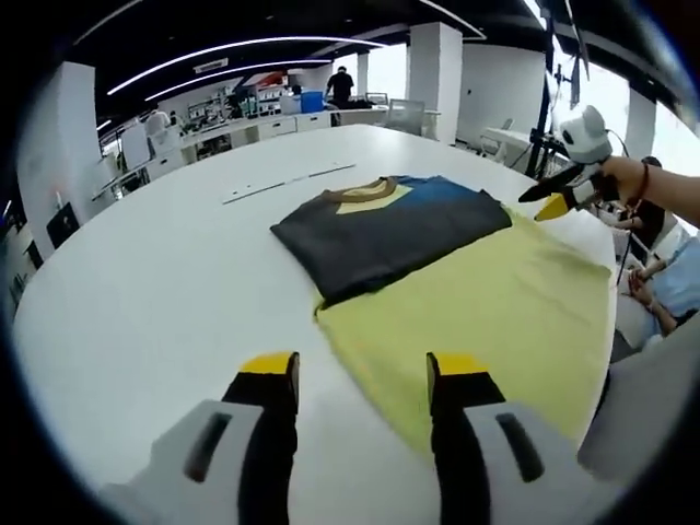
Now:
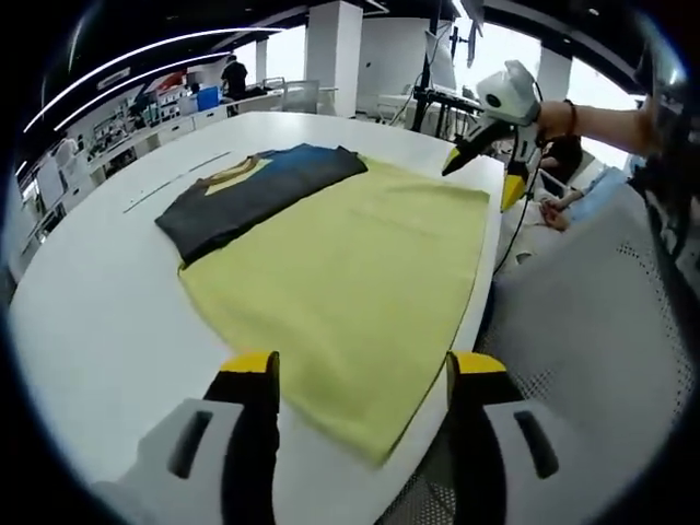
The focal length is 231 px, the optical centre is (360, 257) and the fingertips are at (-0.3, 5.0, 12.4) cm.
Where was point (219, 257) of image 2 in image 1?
[369, 304]
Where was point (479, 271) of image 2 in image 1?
[604, 359]
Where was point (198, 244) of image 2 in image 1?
[347, 283]
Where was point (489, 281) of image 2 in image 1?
[606, 369]
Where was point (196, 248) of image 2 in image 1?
[344, 288]
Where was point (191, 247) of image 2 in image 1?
[338, 286]
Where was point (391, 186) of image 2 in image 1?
[537, 250]
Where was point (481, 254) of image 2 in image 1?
[606, 340]
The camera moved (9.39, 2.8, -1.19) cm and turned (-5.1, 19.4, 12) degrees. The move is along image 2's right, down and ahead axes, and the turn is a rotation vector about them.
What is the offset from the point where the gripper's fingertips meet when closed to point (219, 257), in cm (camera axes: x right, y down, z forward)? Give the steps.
Same point in image 1: (369, 304)
Lens distortion: too large to triangulate
Estimated depth: about 20.2 cm
Right of the camera: about -14.2 cm
Down from the camera: about 0.0 cm
Offset = (right, down, depth) - fingertips = (-14.2, 0.0, 20.2) - (-0.3, 5.0, 12.4) = (-13.9, -5.0, 7.8) cm
Is that point where the fingertips would close? no
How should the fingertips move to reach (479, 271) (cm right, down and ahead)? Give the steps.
Same point in image 1: (604, 359)
Lens distortion: too large to triangulate
Estimated depth: about 21.5 cm
Right of the camera: about 12.3 cm
Down from the camera: about 1.5 cm
Offset = (right, down, depth) - fingertips = (12.3, 1.5, 21.5) - (-0.3, 5.0, 12.4) = (12.6, -3.5, 9.1) cm
Is that point where the fingertips would close? no
